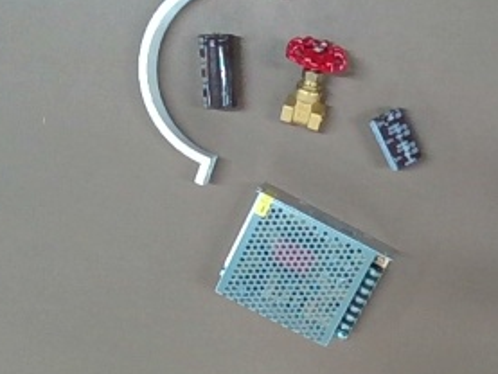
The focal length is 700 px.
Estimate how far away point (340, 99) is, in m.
0.603
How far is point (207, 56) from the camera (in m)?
0.578
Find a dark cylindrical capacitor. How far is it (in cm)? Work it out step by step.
Position in the image: (216, 47)
Opposite edges: (217, 35), (217, 108)
Apparent size = 108 - 35 = 73 px
Real size ≈ 6.1 cm
Depth = focal length * real size / apparent size = 700 * 6.1 / 73 = 58.5 cm
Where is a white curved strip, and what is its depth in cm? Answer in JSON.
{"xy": [153, 38], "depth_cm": 58.7}
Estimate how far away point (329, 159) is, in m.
0.614
